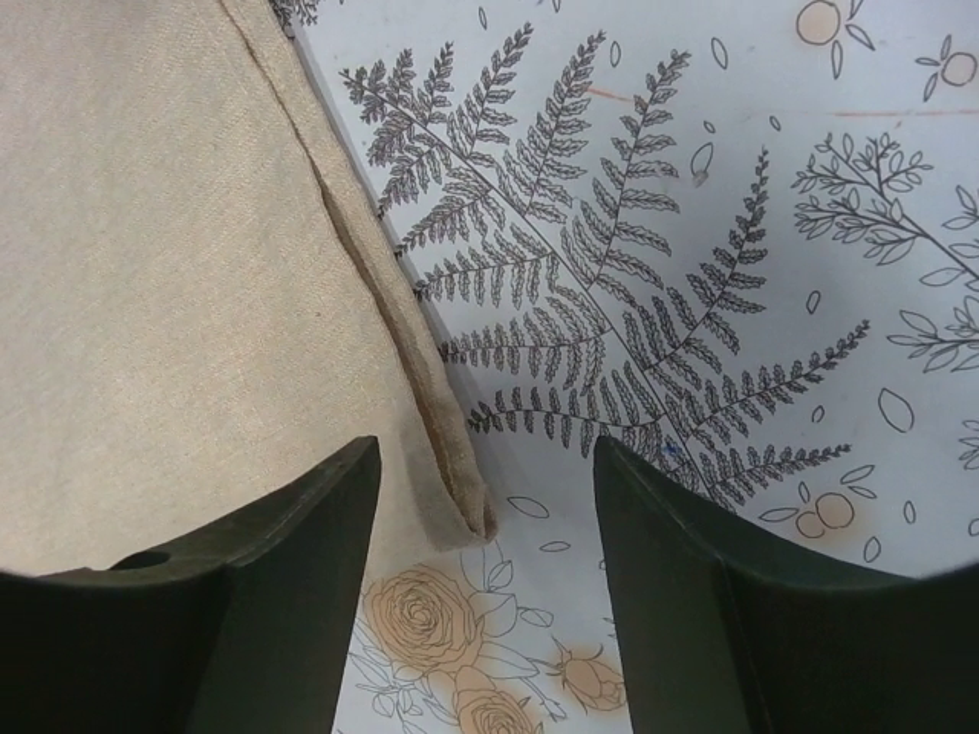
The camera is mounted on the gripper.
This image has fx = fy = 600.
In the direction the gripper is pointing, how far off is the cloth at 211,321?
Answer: Roughly 5.8 centimetres.
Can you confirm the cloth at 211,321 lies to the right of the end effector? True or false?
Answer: false
